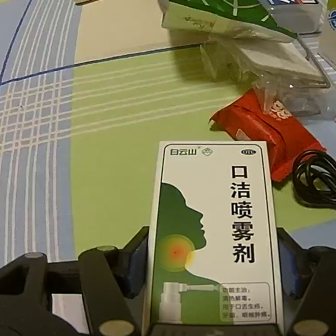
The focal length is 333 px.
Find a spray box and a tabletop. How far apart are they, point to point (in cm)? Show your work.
Spray box: pixel (214, 230), depth ≈ 13.5 cm
Tabletop: pixel (8, 117), depth ≈ 21.9 cm
Gap in the image plane ≈ 16.8 cm
Depth gap = 21.9 − 13.5 = 8.4 cm
Straight-line distance = √(gap in the image plane² + depth gap²) = √(16.8² + 8.4²) = 18.8 cm
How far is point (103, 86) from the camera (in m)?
0.24
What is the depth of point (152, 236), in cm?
13.3
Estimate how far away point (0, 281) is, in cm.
7.2
